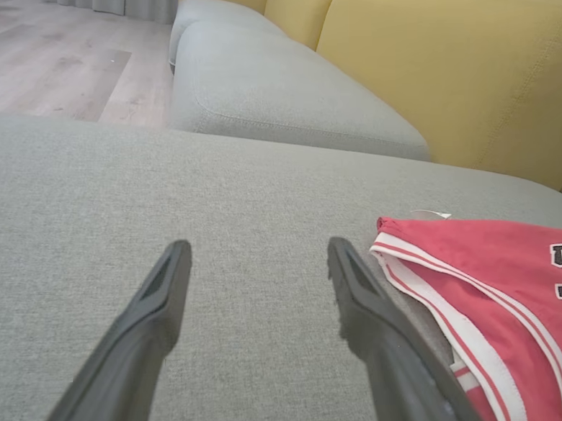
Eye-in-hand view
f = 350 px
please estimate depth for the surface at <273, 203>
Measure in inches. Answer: 13.1in
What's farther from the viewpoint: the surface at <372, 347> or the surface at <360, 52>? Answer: the surface at <360, 52>
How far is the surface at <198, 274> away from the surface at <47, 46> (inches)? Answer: 90.2in
